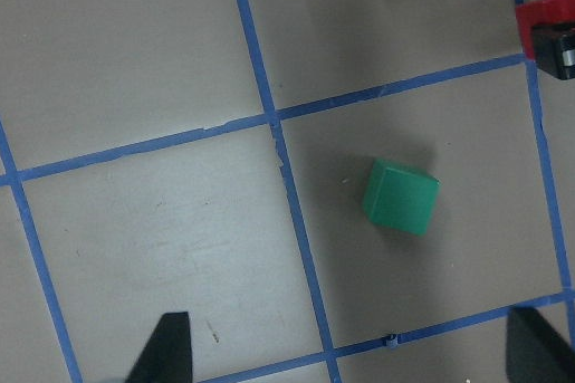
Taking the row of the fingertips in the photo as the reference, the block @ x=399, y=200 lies above it.
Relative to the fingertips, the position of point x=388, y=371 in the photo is lower.
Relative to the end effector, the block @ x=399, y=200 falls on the right.
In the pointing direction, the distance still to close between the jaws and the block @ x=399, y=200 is 27.5 cm.
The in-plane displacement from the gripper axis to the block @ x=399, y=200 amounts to 6.5 cm to the right and 2.9 cm down.
